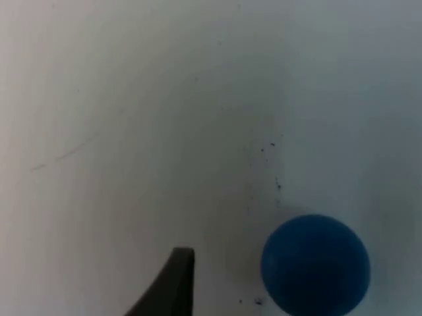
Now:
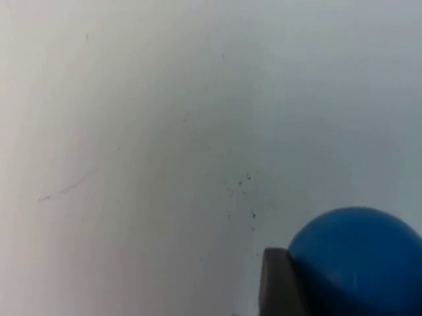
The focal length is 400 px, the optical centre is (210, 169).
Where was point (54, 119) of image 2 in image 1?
[41, 76]
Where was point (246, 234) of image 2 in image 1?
[265, 208]
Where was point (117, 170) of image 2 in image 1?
[115, 135]
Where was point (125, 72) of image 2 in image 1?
[122, 19]
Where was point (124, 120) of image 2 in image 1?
[122, 77]
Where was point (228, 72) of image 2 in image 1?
[244, 17]
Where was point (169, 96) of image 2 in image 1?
[174, 47]
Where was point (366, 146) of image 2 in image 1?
[408, 104]
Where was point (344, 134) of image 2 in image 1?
[382, 90]
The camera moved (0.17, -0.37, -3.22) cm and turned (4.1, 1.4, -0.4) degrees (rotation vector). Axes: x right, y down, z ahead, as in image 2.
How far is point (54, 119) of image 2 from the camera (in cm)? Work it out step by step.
Match in image 1: (41, 76)
Lens distortion: small
With the camera's turn undone = (41, 76) rotated by (-4.1, -1.4, 0.4) degrees = (32, 104)
Disparity in x = 32 - 54 = -22 px
Pixels from centre = 32 - 210 = -178 px
Depth = (focal length × move right - pixels from centre × move ahead) / disparity = (400 × 0.17 - (-178) × (-3.22)) / (-22) = (68 - 573.16) / (-22) = -505.16 / (-22) = 23.0 cm
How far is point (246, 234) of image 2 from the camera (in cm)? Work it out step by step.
Match in image 1: (265, 208)
Lens distortion: small
With the camera's turn undone = (265, 208) rotated by (-4.1, -1.4, 0.4) degrees = (255, 237)
Disparity in x = 255 - 246 = 9 px, too small to triangulate
Depth by eye ≈ 23.5 cm
